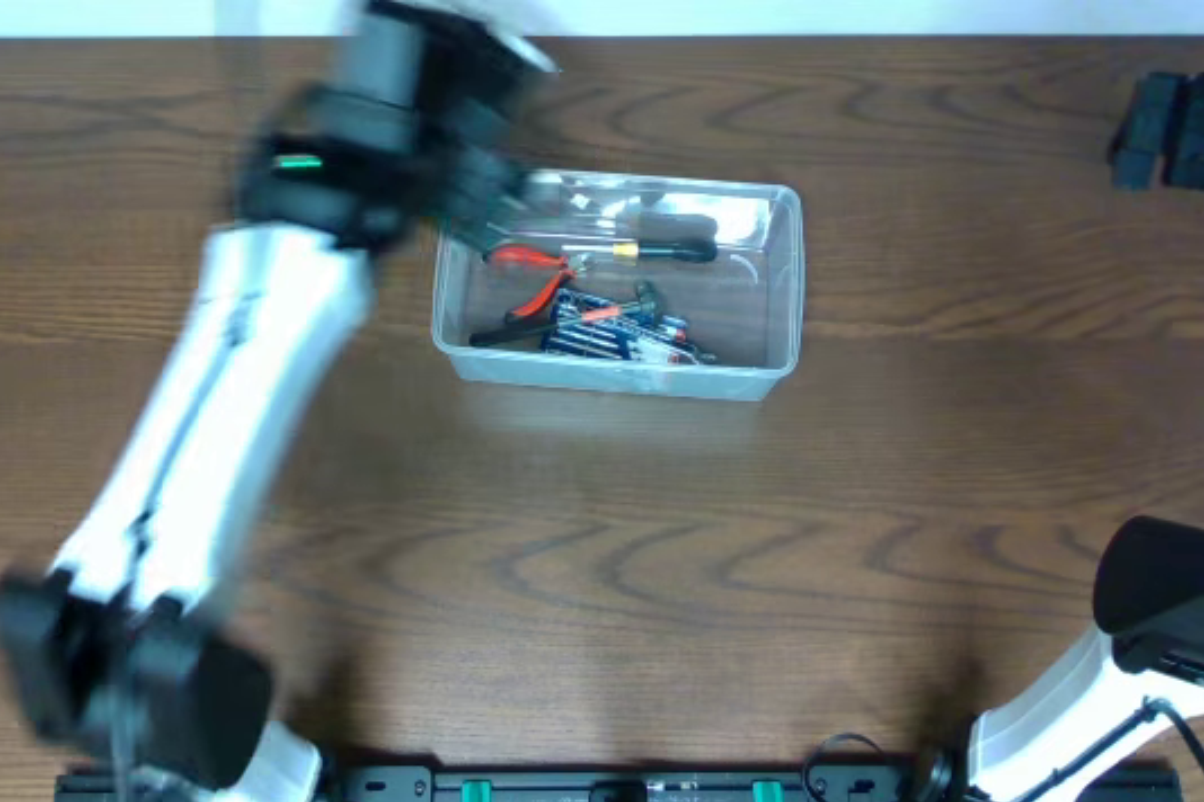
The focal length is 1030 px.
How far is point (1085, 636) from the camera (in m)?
0.577
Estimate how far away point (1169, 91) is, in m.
0.613
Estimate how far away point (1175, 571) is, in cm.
46.1
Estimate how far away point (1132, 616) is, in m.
0.489
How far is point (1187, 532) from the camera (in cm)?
46.1
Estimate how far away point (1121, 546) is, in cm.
52.4
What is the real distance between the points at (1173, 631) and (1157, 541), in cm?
4.2
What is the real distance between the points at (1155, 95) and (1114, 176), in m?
0.050
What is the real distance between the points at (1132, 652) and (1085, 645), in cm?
6.8
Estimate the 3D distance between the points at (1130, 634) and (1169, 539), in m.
0.052
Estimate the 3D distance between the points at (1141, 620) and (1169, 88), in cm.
33.2
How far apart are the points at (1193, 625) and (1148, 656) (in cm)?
5.0
